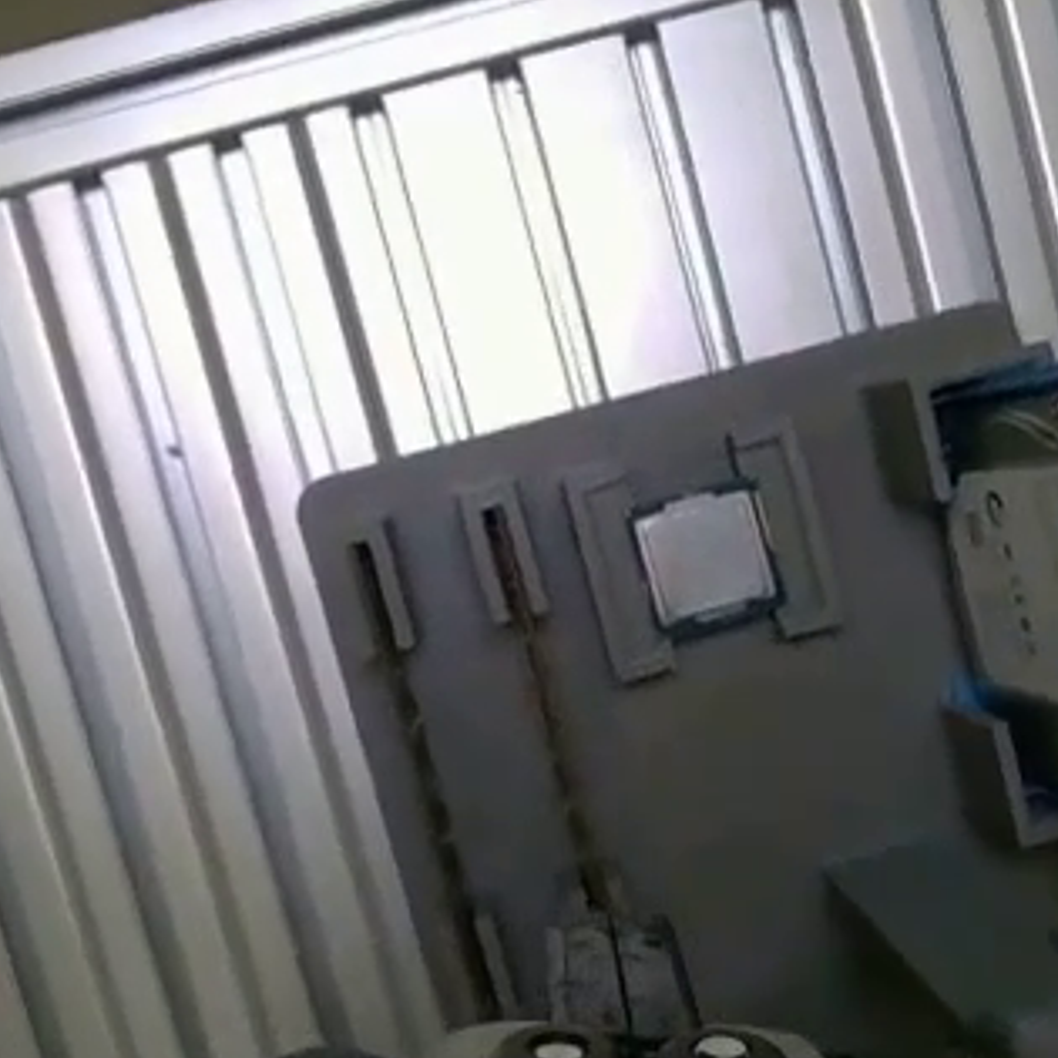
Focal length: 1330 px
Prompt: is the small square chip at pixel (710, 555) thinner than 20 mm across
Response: no

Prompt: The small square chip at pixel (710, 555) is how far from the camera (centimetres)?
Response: Roughly 35.8 cm.

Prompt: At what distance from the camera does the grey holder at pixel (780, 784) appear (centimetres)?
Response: 37.5 cm, roughly.

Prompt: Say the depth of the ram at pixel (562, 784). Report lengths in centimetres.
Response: Looks like 37.2 cm.

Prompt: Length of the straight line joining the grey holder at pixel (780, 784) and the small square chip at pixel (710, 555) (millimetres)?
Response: About 70 mm, straight-line.

